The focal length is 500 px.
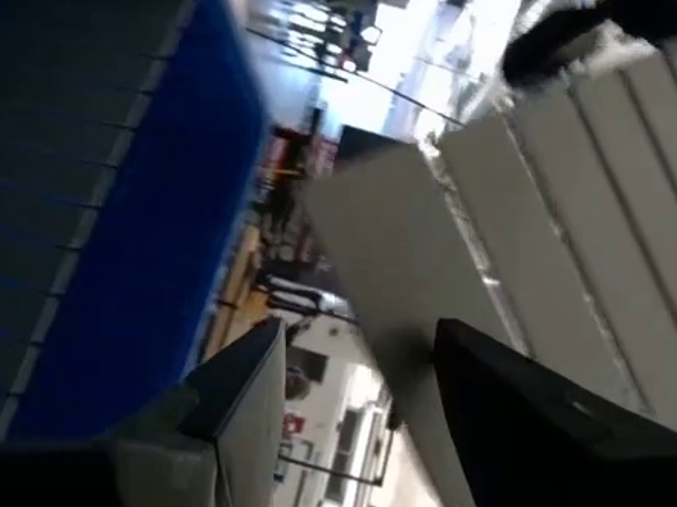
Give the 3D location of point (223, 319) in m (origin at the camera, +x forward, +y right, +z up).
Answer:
(2.185, -0.512, -0.295)

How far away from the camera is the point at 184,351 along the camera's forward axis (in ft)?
1.67

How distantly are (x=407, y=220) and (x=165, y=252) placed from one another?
0.46 meters

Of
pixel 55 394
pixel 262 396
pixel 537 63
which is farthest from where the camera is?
pixel 55 394

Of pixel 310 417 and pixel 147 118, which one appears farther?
pixel 310 417

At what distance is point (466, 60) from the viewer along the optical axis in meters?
5.80

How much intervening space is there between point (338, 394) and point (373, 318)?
556.4 cm

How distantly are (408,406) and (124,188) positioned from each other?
20.62 inches

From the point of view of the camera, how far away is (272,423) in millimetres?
95

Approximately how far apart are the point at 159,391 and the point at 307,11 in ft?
18.23

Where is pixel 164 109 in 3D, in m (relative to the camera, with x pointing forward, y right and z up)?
(0.561, -0.202, 0.167)

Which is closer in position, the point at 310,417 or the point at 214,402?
the point at 214,402

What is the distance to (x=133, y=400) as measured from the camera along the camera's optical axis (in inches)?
19.46

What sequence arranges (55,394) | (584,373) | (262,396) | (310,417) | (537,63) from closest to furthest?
(262,396) < (584,373) < (537,63) < (55,394) < (310,417)

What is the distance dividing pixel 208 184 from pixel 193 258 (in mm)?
89

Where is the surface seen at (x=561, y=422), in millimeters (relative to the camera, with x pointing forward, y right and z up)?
(64, 28, -21)

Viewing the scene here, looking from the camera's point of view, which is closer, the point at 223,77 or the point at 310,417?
the point at 223,77

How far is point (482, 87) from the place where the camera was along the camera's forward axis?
583.7 cm

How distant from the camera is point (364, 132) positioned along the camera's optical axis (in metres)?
2.78

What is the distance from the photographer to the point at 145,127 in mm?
577

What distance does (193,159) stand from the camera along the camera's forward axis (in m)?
0.57

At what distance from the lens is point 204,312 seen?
0.53 meters
